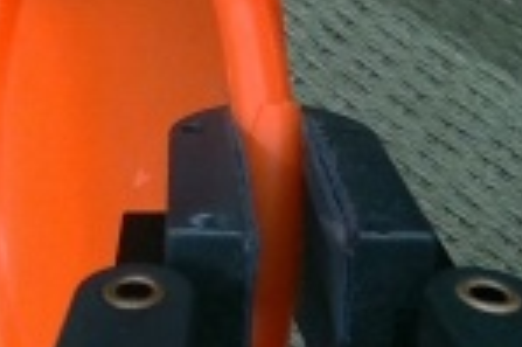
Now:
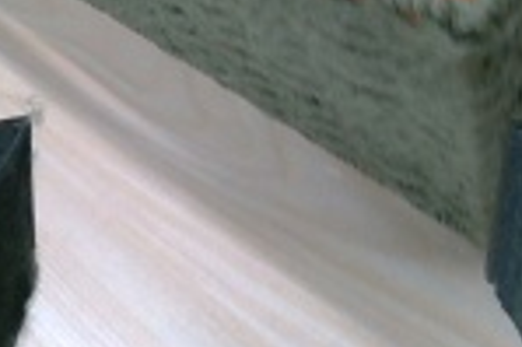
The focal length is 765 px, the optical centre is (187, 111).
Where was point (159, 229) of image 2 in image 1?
out of view
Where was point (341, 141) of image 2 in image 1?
out of view
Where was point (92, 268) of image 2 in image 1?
out of view
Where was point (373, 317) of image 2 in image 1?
out of view
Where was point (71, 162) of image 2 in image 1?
out of view
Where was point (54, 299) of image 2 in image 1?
out of view
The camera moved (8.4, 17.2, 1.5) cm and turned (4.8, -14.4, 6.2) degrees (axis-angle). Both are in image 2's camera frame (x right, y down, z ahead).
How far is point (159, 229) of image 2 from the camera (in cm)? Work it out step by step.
In image 1: out of view, so can't triangulate
Estimated depth ≈ 27.4 cm
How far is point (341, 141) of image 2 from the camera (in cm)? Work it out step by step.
In image 1: out of view, so can't triangulate
Estimated depth ≈ 23.8 cm
